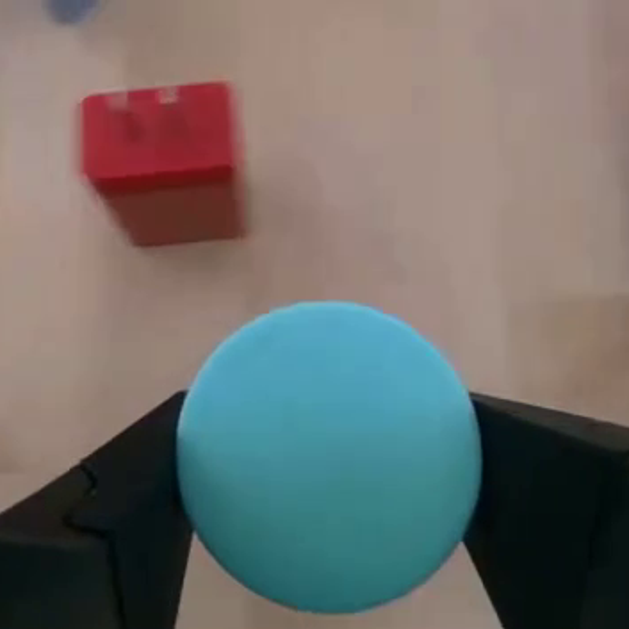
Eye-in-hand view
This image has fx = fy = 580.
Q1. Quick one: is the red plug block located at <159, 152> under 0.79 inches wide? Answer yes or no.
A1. No.

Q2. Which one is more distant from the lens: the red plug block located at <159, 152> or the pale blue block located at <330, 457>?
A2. The red plug block.

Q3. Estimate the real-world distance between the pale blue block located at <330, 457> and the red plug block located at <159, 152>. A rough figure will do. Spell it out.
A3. Four inches.

